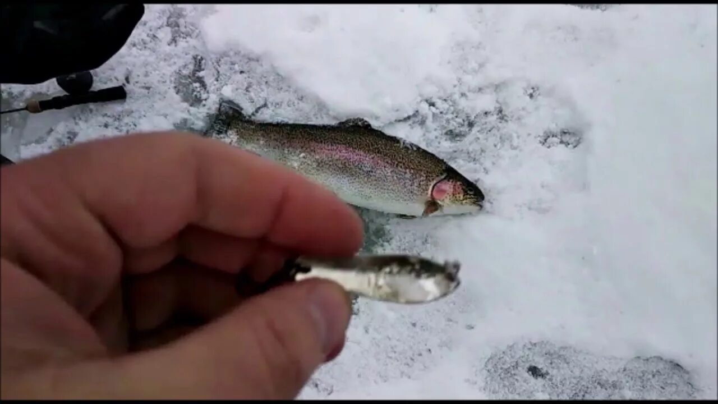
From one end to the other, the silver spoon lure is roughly 5 cm.
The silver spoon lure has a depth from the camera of 25 cm.
